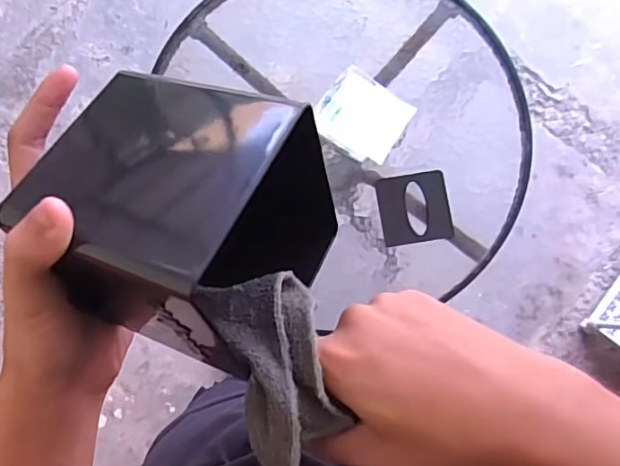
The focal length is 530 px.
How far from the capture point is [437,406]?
0.795 ft

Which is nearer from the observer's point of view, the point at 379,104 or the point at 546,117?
the point at 379,104

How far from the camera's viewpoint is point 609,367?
1445mm

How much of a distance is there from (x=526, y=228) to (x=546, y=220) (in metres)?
0.06

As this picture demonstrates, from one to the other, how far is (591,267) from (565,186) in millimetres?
237

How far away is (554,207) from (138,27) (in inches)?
51.37

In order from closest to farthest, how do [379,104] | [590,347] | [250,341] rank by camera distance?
[250,341], [379,104], [590,347]

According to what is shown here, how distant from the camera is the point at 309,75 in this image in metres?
0.82

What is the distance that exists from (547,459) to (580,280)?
4.632 feet

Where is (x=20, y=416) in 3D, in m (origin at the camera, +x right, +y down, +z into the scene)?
(-0.152, 0.096, 0.279)

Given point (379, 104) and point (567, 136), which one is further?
point (567, 136)

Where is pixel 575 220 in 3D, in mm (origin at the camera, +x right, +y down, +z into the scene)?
(758, -34, 1518)

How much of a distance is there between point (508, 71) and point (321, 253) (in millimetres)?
636

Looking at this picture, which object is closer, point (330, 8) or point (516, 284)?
point (330, 8)

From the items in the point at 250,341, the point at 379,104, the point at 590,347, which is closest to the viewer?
the point at 250,341

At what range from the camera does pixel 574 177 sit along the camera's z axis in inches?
59.49

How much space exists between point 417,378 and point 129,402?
4.472 feet

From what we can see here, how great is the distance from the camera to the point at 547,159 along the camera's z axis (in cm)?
153.5

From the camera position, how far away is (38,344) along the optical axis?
256 millimetres

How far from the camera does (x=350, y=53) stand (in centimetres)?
82.2

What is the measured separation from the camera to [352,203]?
838mm

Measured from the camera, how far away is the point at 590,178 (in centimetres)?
152.5

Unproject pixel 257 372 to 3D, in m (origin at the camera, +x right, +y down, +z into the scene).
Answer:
(-0.026, 0.068, 0.260)
